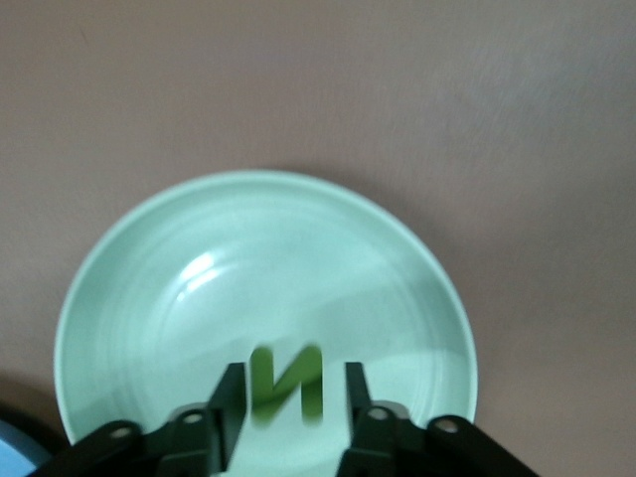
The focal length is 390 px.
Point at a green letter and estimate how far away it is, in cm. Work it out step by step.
Pixel: (303, 373)
Opposite edges: (252, 384), (321, 383)
Apparent size = √((321 − 252)² + (384 − 383)²) = 69 px
Real size ≈ 2.9 cm
Depth = focal length × real size ÷ apparent size = 390 × 2.9 ÷ 69 = 16.4 cm
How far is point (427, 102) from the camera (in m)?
0.18
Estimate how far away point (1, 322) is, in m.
0.21
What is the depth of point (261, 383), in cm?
15.6
